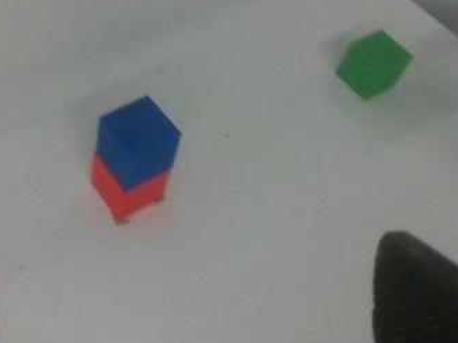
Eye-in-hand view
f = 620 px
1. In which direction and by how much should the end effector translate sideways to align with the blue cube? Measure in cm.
Left 2.1 cm
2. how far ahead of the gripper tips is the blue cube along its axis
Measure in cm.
36.6 cm
